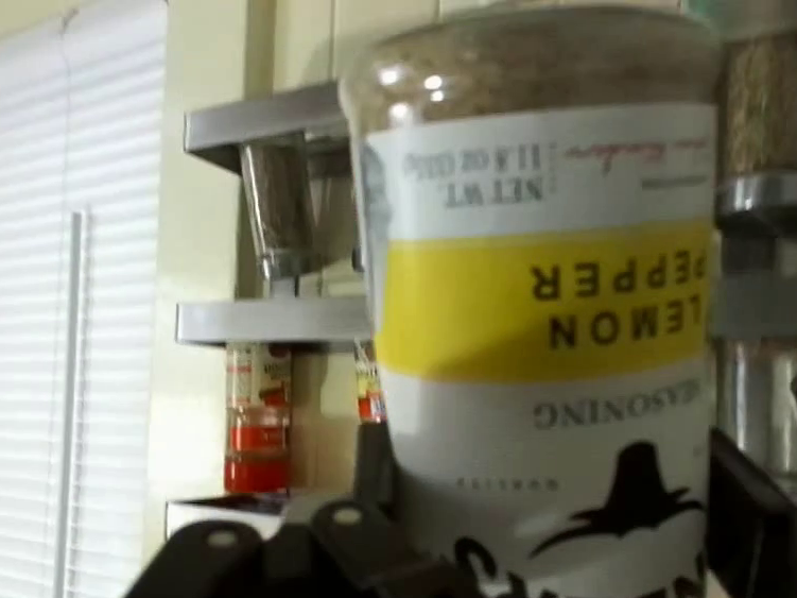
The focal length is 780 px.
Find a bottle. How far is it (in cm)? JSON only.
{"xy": [547, 308], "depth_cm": 12.1}
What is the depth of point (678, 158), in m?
0.122
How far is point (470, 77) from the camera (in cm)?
11.5
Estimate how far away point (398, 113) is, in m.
0.123
